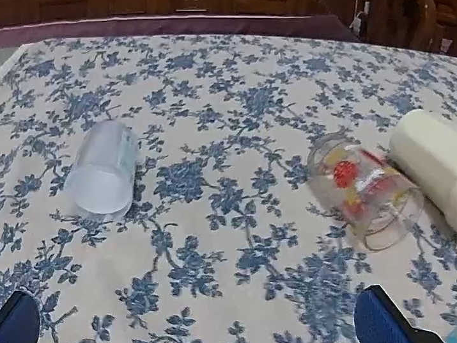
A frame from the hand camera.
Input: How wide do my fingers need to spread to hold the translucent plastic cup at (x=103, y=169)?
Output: 54mm
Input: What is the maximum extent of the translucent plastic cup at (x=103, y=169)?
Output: 93mm
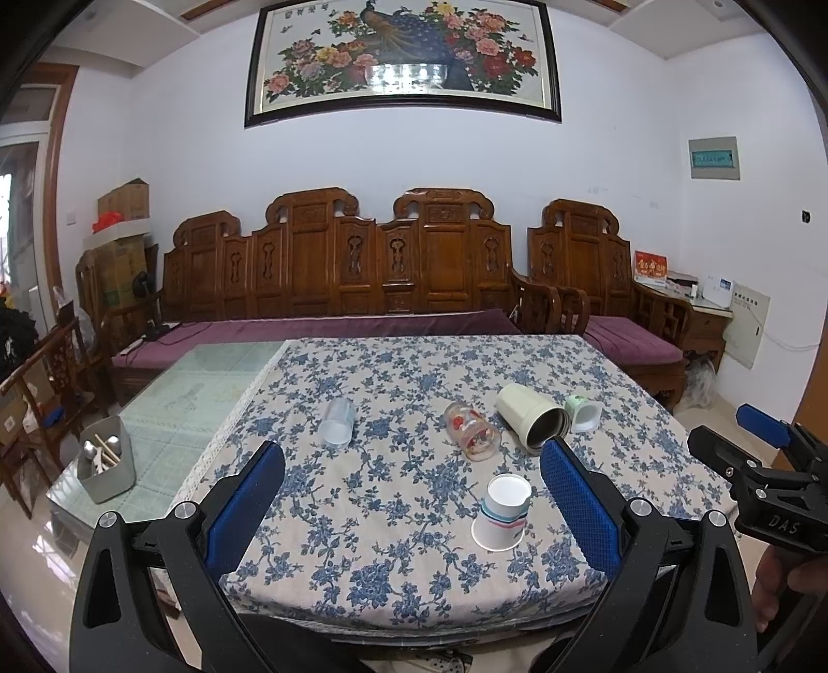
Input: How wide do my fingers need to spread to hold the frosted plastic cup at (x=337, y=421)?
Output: 58mm
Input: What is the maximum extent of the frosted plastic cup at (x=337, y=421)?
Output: 93mm
